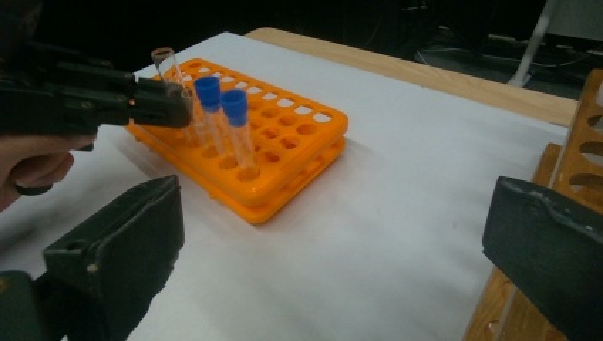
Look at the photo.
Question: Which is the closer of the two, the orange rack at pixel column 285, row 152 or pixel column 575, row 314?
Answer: Pixel column 575, row 314

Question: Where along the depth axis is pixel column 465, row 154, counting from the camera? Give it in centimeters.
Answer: 29.4cm

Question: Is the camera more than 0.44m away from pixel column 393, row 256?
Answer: No

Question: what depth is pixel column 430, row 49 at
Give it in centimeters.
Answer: 183.0cm

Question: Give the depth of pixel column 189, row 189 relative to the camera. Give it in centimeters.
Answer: 29.3cm

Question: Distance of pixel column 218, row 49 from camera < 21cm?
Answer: No

